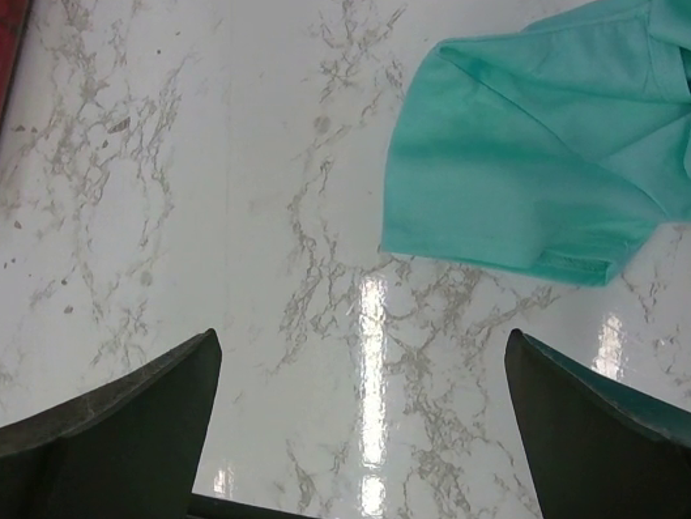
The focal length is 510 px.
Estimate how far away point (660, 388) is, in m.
0.286
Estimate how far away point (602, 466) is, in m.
0.089
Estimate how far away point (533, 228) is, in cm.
29.3
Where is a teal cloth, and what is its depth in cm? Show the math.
Position in the image: (557, 139)
Opposite edges: (584, 7), (584, 284)
Span in the image = 284 - 7 = 277 px
Physical span ≈ 16.3 cm
Depth = focal length × physical span / span in the image = 510 × 16.3 / 277 = 30.0 cm
